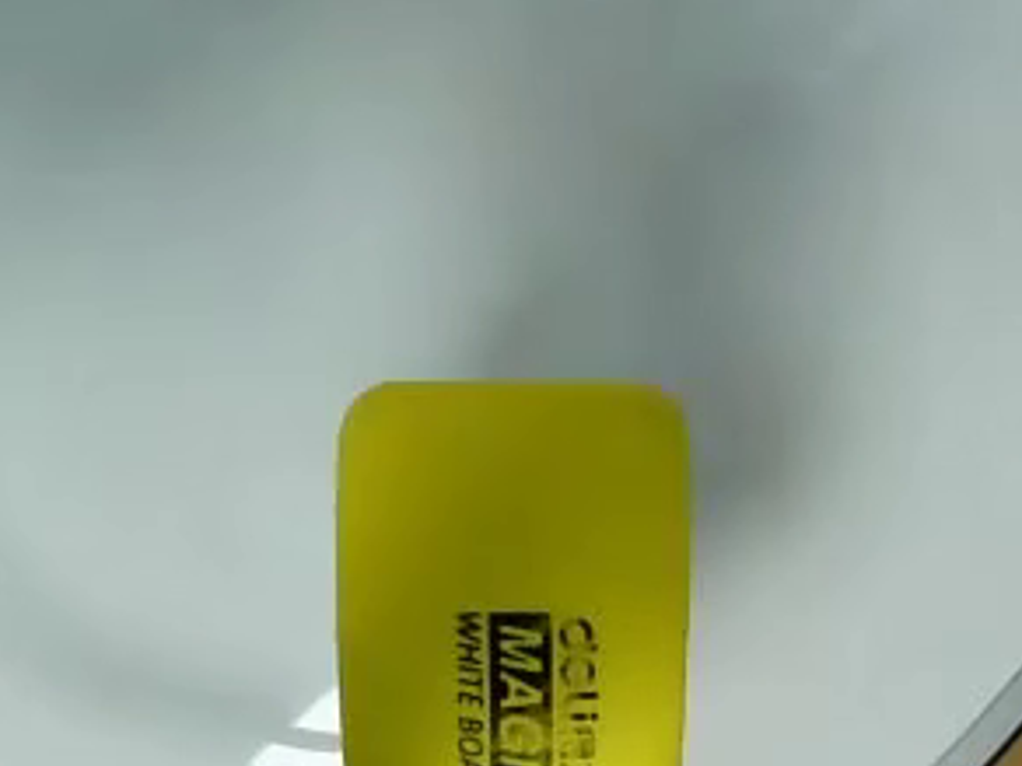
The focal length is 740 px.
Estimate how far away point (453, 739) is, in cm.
8.9
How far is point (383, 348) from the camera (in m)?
0.194
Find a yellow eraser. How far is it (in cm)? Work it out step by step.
Position in the image: (512, 515)
Edges: (344, 722), (680, 722)
Size in pixels = 680 - 344 = 336 px
True size ~ 4.3 cm
Depth = focal length * true size / size in pixels = 740 * 4.3 / 336 = 9.5 cm
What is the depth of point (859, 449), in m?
0.197
